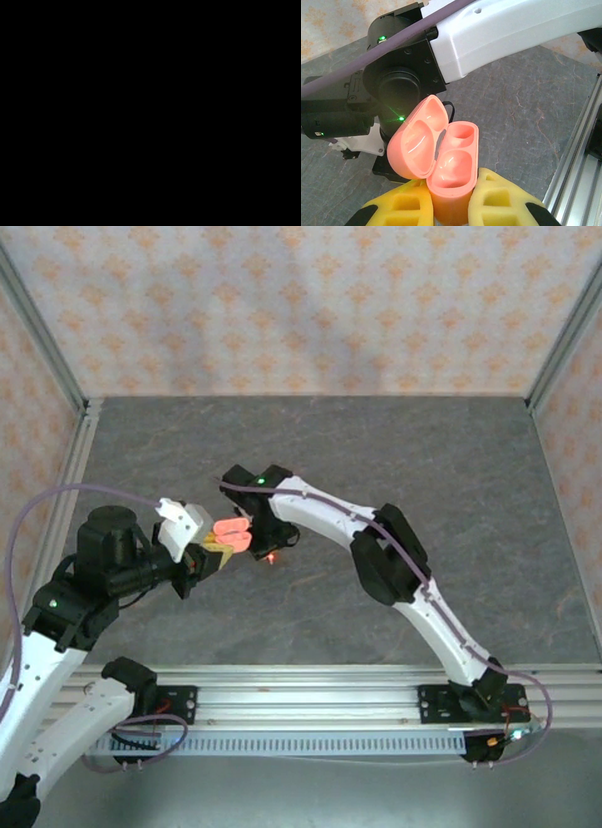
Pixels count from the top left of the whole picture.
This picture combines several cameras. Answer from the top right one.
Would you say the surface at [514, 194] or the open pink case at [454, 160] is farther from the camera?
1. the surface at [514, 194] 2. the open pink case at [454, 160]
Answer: 2
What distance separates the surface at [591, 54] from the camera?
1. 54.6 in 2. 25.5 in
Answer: 2
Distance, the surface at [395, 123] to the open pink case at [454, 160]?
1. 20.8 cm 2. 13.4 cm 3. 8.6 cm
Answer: 2
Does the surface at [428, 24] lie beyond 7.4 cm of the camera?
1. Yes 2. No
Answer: 1
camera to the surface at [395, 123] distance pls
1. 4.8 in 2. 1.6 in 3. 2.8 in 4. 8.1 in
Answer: 4
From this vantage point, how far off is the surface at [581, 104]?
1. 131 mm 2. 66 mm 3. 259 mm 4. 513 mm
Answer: 4
